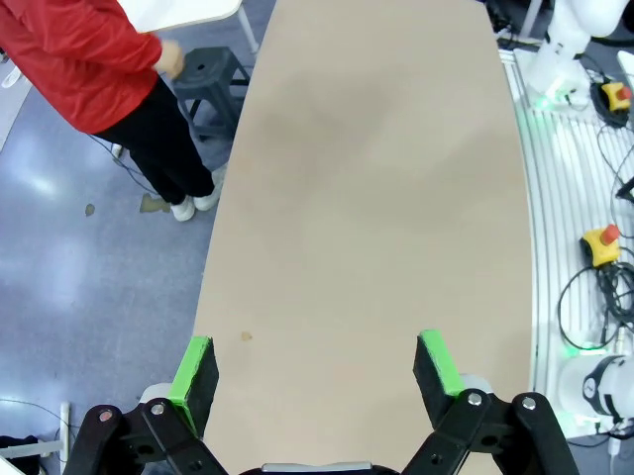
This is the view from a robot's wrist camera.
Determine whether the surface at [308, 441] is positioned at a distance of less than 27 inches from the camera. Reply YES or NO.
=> YES
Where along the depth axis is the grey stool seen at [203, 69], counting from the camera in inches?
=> Close to 56.6 inches.
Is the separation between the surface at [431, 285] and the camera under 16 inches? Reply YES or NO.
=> NO
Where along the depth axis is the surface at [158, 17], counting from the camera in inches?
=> Somewhere near 37.9 inches.
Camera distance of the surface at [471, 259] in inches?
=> Approximately 23.1 inches.
